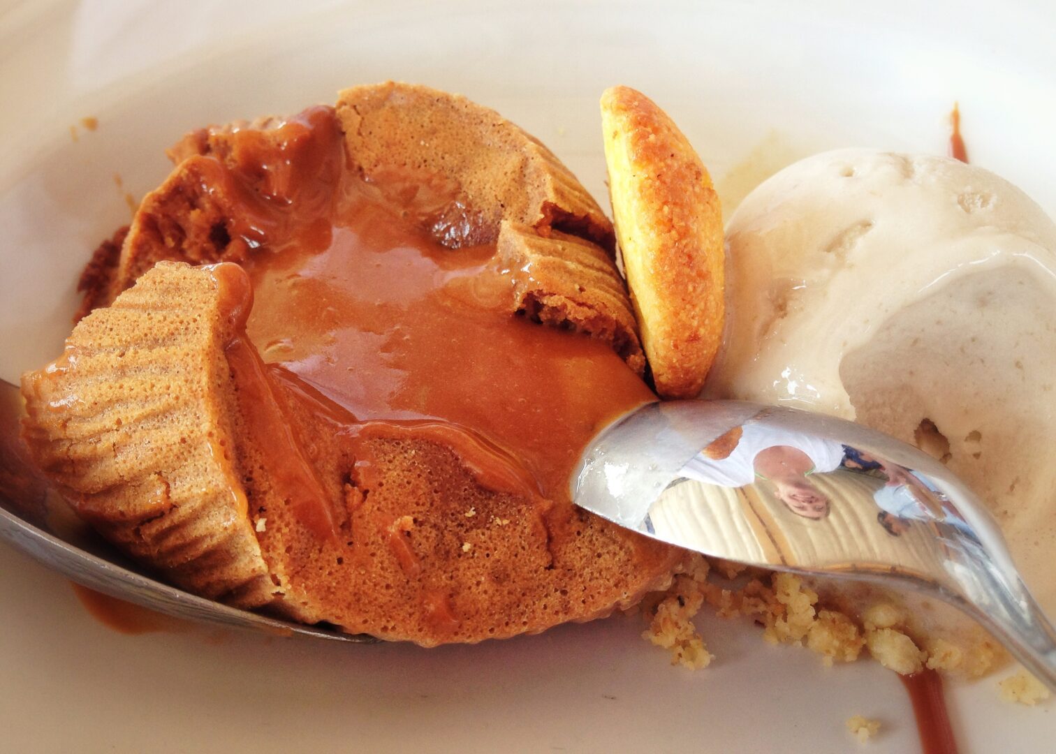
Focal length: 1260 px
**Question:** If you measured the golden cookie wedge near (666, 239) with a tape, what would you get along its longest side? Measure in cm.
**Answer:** About 3.8 centimeters

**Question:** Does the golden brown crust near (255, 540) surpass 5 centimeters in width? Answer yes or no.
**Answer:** Yes

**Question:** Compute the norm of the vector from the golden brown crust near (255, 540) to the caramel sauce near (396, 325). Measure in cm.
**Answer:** About 3.2 centimeters

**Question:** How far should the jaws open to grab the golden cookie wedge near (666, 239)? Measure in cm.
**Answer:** About 1.2 centimeters

